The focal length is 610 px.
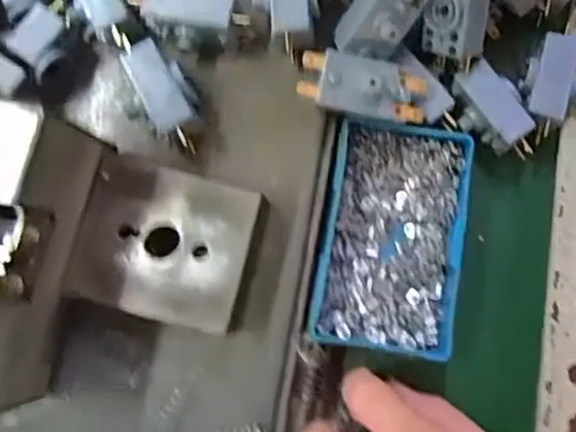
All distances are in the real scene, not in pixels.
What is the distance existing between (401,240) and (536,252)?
0.076 metres

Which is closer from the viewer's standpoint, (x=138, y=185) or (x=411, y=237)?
(x=138, y=185)

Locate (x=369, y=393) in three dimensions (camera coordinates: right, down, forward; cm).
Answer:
(3.8, 8.0, 29.3)

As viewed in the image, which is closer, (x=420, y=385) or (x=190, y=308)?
(x=190, y=308)

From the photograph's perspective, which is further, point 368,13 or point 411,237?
point 411,237

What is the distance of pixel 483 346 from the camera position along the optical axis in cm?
33.2

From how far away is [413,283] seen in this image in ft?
1.083

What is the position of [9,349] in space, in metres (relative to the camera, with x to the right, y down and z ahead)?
(-0.113, 0.053, 0.269)

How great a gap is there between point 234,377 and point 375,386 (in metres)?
0.067

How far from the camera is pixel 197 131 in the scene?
32.6cm

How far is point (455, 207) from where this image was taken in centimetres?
32.8

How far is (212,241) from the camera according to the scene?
0.969 ft

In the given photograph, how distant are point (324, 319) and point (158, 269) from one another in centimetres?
8.8

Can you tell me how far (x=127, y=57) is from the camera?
0.308m

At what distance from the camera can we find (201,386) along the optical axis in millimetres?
306

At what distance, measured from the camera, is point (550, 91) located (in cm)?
31.9

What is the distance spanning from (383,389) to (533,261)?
0.114 metres

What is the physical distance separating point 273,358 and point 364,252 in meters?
0.072

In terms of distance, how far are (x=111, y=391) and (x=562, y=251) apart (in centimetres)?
23.8

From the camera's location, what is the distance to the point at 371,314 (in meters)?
0.325

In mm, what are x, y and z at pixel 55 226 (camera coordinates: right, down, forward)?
(-102, 3, 280)
